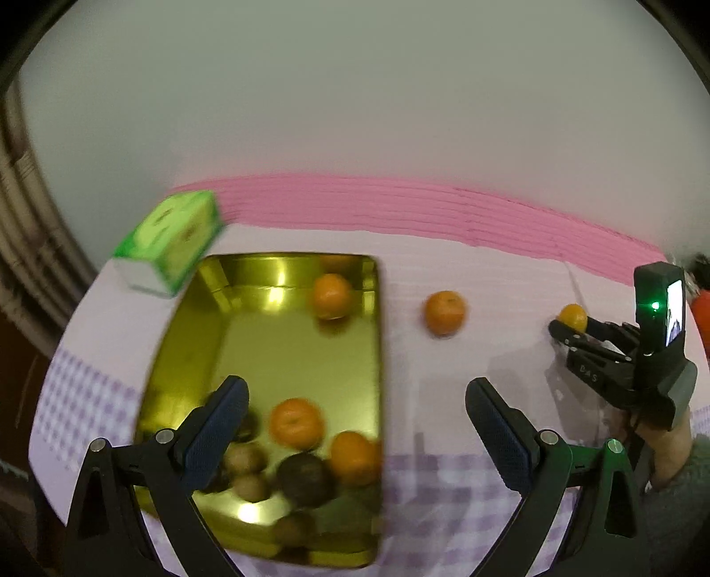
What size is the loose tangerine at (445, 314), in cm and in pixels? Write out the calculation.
Physical size ≈ 4.0 cm
Endpoints: (445, 290), (445, 337)
Apparent size = 337 − 290 = 47 px
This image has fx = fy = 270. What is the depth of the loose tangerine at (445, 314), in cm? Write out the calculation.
Depth = focal length × physical size / apparent size = 270 × 4.0 / 47 = 23.0 cm
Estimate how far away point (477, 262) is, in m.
0.299
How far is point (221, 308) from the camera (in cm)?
25.2
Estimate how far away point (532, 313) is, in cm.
25.3
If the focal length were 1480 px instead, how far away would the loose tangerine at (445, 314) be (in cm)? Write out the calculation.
Depth = focal length × physical size / apparent size = 1480 × 4.0 / 47 = 126.0 cm
